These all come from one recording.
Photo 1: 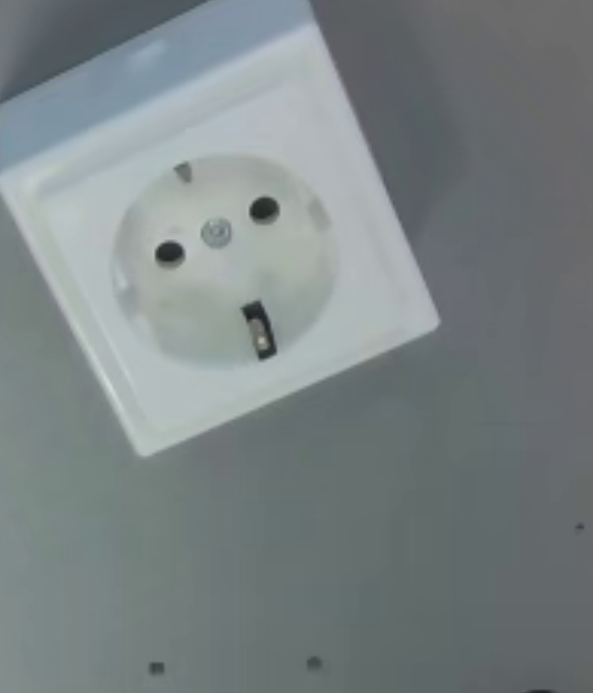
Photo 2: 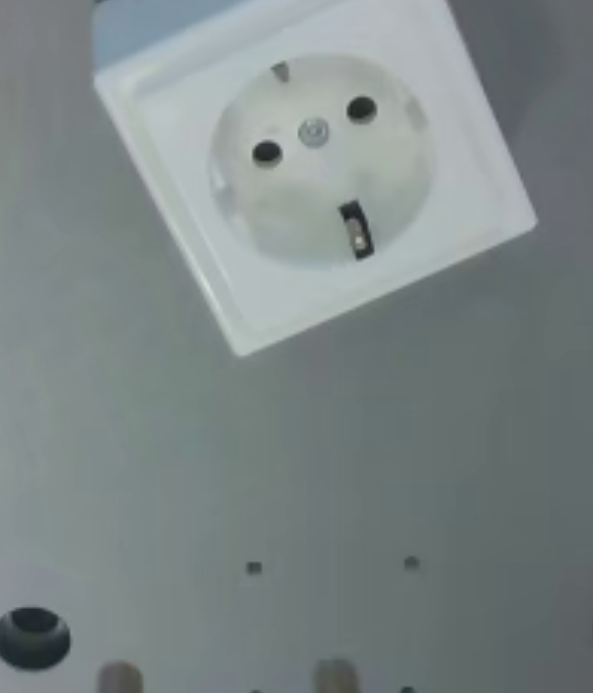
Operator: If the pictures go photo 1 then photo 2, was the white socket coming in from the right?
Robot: no
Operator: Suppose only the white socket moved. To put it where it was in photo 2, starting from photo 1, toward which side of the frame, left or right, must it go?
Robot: right
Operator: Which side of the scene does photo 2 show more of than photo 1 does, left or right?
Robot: left
